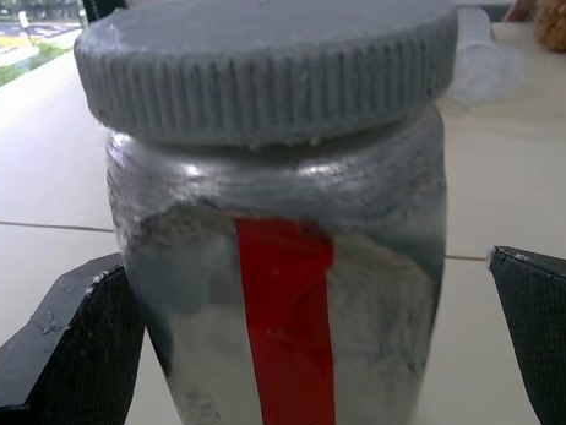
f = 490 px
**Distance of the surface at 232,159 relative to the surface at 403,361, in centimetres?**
Approximately 4.3 centimetres

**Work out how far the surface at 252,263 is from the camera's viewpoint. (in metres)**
Approximately 0.061 metres

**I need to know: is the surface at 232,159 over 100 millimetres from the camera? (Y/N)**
N

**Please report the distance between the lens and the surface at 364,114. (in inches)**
Approximately 2.2 inches

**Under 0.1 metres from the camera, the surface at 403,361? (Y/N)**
Y

